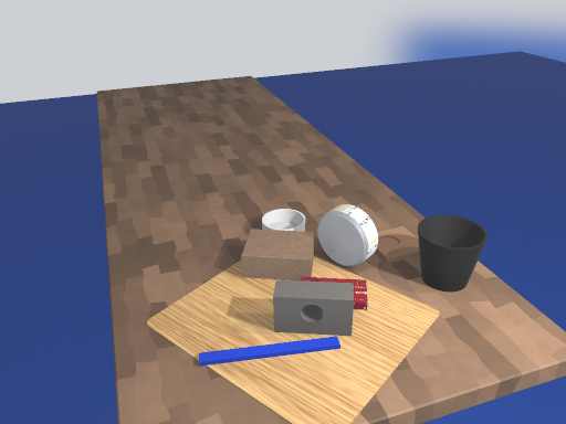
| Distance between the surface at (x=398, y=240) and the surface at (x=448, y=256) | 14.2 cm |
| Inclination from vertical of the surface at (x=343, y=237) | 0° |
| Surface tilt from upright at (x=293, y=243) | 90° |
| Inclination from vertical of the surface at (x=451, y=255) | 10° |
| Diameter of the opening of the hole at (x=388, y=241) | 3.3 cm |
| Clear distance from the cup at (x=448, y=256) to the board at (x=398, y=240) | 2.7 cm |
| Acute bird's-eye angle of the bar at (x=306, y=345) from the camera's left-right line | 9° |
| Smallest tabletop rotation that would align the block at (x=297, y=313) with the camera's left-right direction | 5° |
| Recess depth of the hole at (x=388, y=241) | 0.4 cm |
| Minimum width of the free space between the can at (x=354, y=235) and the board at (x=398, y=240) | 2.4 cm |
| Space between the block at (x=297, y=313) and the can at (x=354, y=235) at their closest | 9.1 cm |
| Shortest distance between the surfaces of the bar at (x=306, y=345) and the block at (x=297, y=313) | 0.7 cm |
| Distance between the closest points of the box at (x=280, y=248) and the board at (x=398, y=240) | 8.7 cm |
